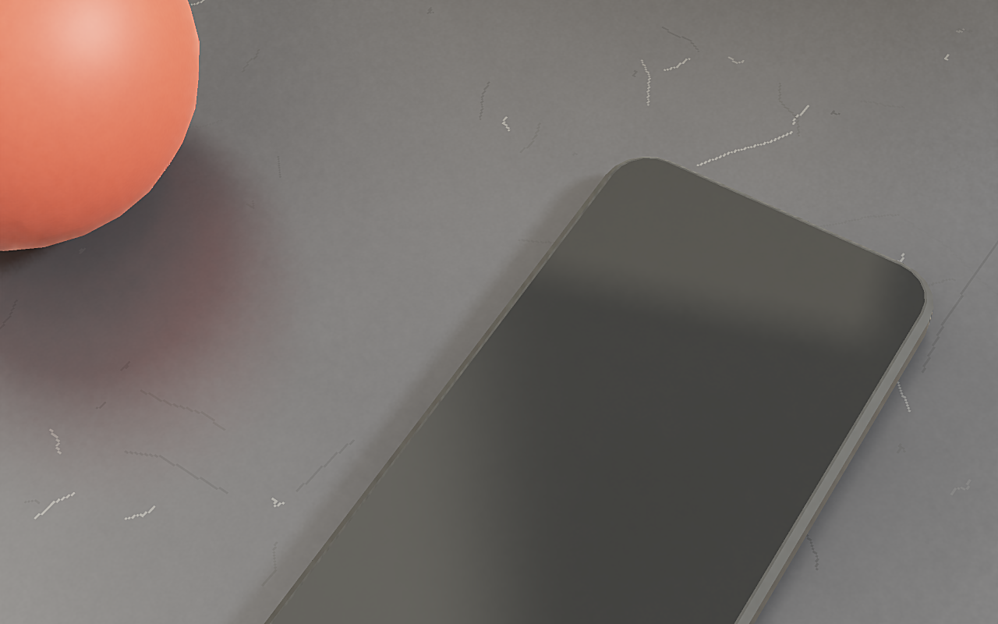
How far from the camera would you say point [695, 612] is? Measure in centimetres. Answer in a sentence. Point [695, 612] sits about 30.7 cm away.
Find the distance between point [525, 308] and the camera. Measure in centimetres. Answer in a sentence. Its depth is about 34.7 cm.
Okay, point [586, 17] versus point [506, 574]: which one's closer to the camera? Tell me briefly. Looks like point [506, 574].
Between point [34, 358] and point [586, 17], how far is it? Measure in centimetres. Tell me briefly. Somewhere around 14.7 cm.
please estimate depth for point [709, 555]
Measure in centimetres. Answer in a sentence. It's roughly 31.4 cm from the lens.
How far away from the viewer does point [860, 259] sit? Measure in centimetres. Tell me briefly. Approximately 35.0 cm.
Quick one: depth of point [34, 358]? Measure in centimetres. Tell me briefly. Maybe 35.5 cm.
